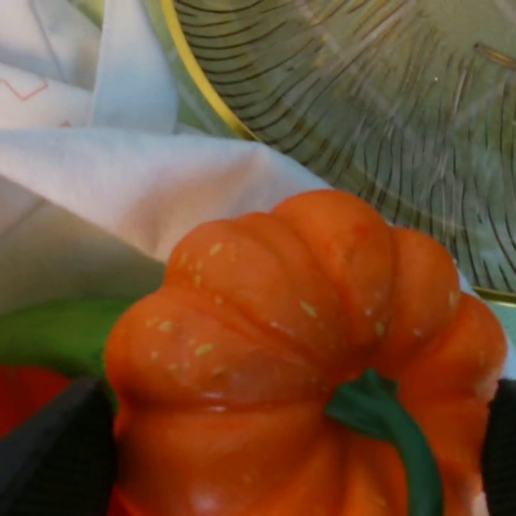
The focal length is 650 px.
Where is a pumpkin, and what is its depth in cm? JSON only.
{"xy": [305, 359], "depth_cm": 10.5}
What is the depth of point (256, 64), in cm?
20.7
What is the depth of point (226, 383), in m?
0.100
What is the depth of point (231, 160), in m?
0.169
